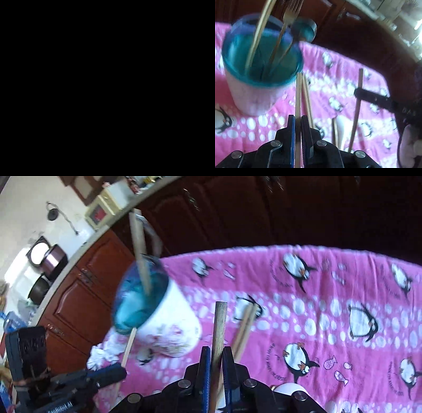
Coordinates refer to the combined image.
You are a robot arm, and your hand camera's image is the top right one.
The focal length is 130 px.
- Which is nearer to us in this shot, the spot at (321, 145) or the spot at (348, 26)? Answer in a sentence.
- Out of the spot at (321, 145) and the spot at (348, 26), closest to the camera is the spot at (321, 145).
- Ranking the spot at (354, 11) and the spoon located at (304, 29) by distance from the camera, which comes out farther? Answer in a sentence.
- Between the spot at (354, 11) and the spoon located at (304, 29), the one lying at greater depth is the spot at (354, 11).
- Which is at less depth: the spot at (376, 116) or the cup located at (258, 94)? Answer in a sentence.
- Between the spot at (376, 116) and the cup located at (258, 94), the lens is nearest to the cup located at (258, 94).
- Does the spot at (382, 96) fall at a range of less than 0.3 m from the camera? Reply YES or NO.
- YES
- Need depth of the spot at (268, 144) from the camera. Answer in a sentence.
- The camera is separated from the spot at (268, 144) by 0.071 m.
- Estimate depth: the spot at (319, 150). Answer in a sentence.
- In camera coordinates, the spot at (319, 150) has a depth of 0.074 m.
